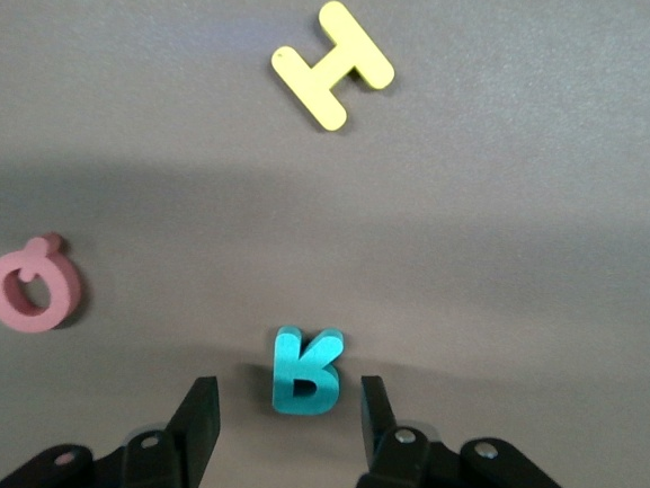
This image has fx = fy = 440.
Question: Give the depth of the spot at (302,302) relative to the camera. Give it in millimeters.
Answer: 167

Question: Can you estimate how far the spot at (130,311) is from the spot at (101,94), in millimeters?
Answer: 81

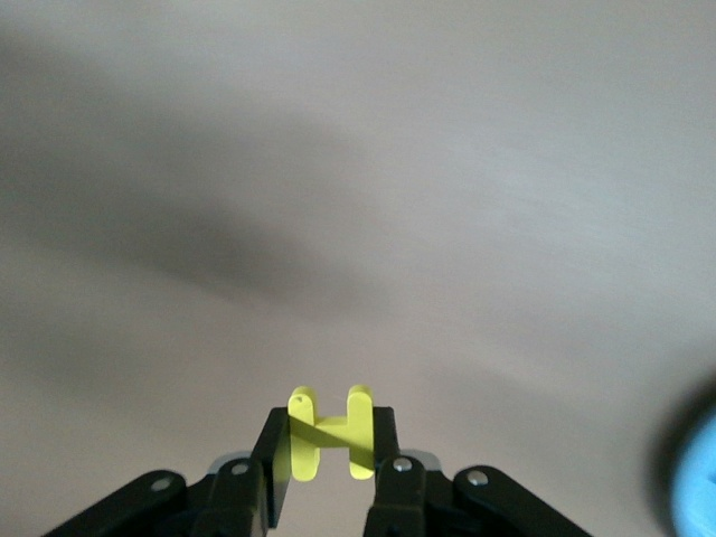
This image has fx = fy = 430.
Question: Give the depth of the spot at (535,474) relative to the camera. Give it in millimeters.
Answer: 330

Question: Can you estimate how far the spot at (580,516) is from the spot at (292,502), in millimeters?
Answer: 228

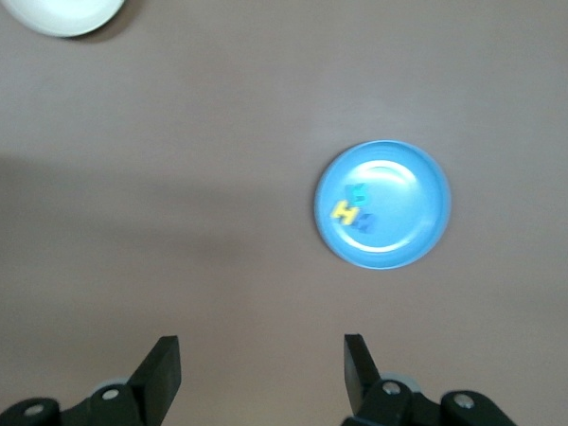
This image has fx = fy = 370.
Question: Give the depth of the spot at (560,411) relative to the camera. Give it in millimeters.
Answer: 614

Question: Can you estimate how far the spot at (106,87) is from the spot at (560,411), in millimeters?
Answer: 913

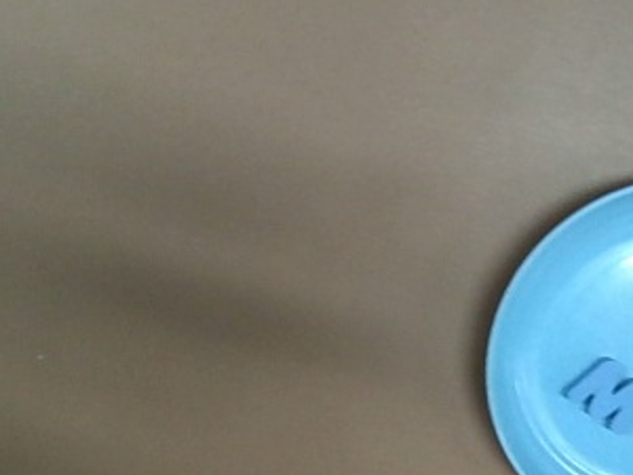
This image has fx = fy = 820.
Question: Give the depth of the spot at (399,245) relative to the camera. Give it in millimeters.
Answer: 428

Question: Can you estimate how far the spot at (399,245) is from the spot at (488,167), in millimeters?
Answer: 61

